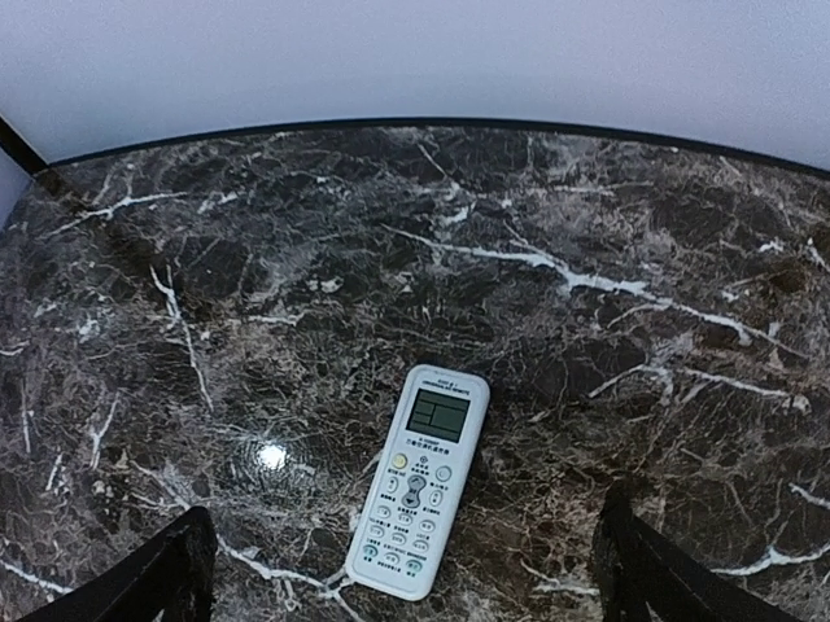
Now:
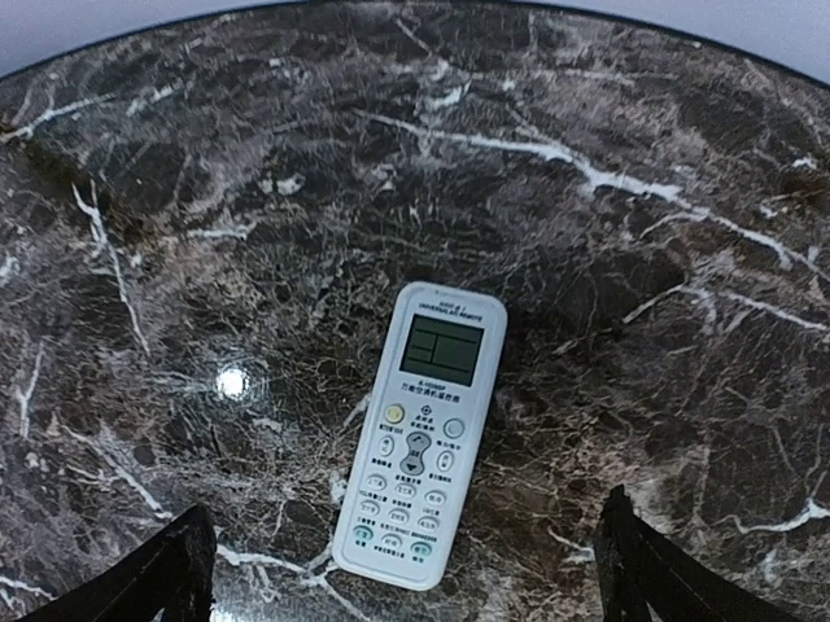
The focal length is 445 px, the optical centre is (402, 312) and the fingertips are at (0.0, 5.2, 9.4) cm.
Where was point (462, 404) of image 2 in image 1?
[451, 456]
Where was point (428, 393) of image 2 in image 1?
[426, 447]
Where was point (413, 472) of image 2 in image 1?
[410, 505]
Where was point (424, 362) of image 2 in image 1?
[424, 424]
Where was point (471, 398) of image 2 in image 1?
[458, 451]
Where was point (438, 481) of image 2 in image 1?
[430, 513]
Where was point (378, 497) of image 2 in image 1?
[383, 523]
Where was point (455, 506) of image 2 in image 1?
[442, 533]
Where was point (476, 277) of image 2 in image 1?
[471, 362]
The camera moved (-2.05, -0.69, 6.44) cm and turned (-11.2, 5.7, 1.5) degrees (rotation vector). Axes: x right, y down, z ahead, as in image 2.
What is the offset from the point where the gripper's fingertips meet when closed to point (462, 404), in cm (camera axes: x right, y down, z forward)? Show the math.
In image 1: (451, 456)
Lens distortion: small
Without the rotation = (451, 456) rotated by (11.2, -5.7, -1.5) degrees = (408, 363)
Shift in x = 408 - 462 = -54 px
Pixels from centre = 408 - 402 = 6 px
Depth = (focal length × move right - pixels from centre × move ahead) / shift = (445 × (-2.05) - 6 × 6.44) / (-54) = (-912.25 - 38.64) / (-54) = -950.89 / (-54) = 17.6 cm
Right of the camera = (x - centre x) × depth / focal length = (462 - 402) × 17.6 / 445 = 2.4 cm
Down from the camera = (y - centre y) × depth / focal length = (404 - 312) × 17.6 / 445 = 3.6 cm
Offset = (right, down, depth) - fingertips = (2.4, 3.6, 17.6) - (0.0, 5.2, 9.4) = (2.4, -1.6, 8.2) cm
Is that point where the fingertips would close? no
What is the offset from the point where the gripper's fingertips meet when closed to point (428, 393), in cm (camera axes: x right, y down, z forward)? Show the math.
In image 1: (426, 447)
Lens distortion: small
Without the rotation = (426, 447) rotated by (11.2, -5.7, -1.5) degrees = (384, 356)
Shift in x = 384 - 428 = -44 px
Pixels from centre = 384 - 402 = -18 px
Depth = (focal length × move right - pixels from centre × move ahead) / shift = (445 × (-2.05) - (-18) × 6.44) / (-44) = (-912.25 - (-115.92)) / (-44) = -796.33 / (-44) = 18.1 cm
Right of the camera = (x - centre x) × depth / focal length = (428 - 402) × 18.1 / 445 = 1.1 cm
Down from the camera = (y - centre y) × depth / focal length = (393 - 312) × 18.1 / 445 = 3.3 cm
Offset = (right, down, depth) - fingertips = (1.1, 3.3, 18.1) - (0.0, 5.2, 9.4) = (1.1, -1.9, 8.7) cm
Is that point where the fingertips would close? no
